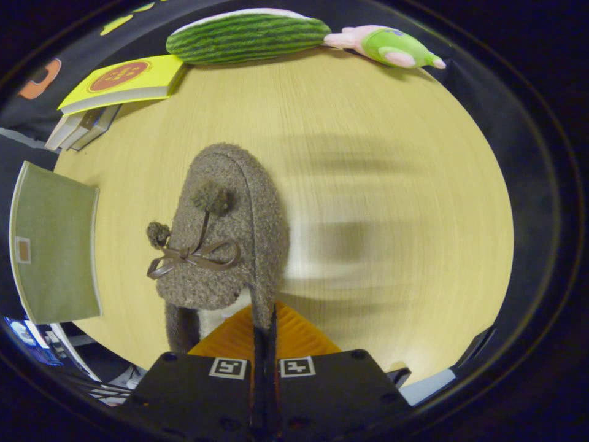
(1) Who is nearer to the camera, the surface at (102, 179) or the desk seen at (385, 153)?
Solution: desk seen at (385, 153)
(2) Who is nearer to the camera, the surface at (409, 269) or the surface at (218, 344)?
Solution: surface at (218, 344)
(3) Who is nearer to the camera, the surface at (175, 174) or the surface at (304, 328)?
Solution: surface at (304, 328)
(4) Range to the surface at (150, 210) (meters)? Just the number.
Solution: 0.189
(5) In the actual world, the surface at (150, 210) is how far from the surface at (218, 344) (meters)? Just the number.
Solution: 0.194
